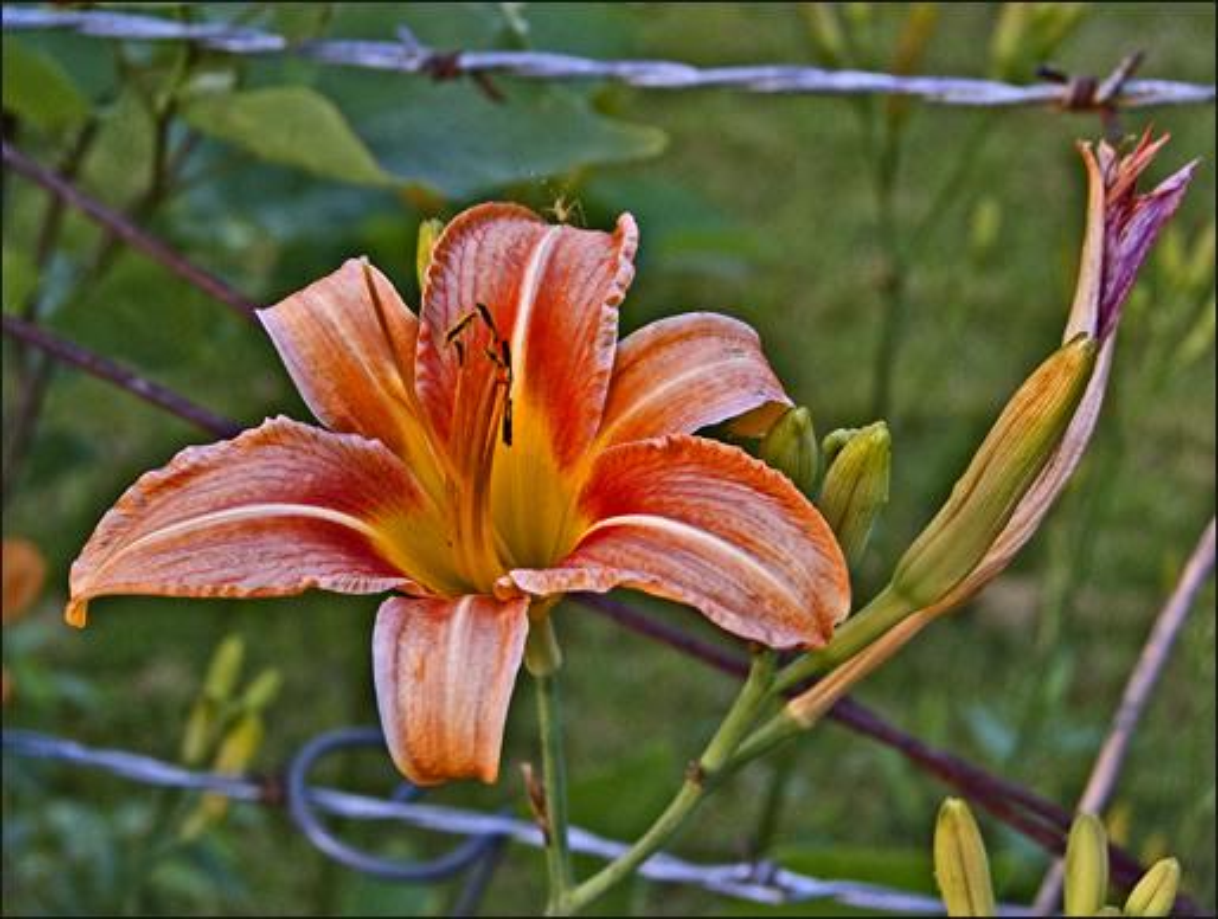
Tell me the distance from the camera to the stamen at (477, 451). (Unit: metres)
0.354 m

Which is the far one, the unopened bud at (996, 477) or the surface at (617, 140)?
the surface at (617, 140)

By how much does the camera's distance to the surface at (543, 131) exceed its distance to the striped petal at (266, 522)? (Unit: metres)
0.176 m

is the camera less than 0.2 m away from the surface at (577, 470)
no

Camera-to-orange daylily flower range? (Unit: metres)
0.352 m

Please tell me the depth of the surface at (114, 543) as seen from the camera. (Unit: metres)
0.332 m

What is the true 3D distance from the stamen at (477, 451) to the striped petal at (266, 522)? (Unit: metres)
0.036 m

